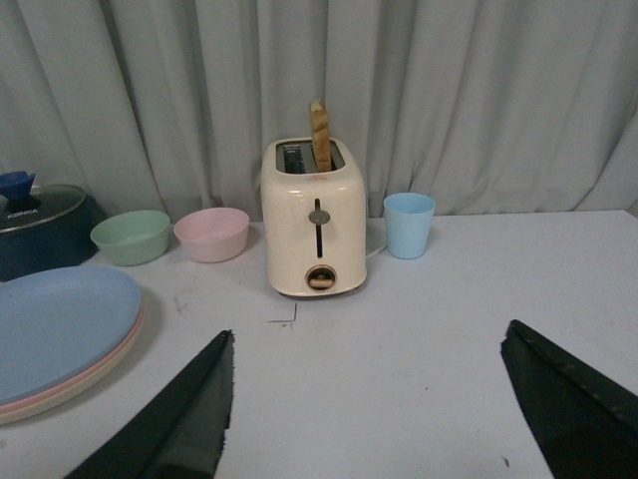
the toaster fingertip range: 36.4 centimetres
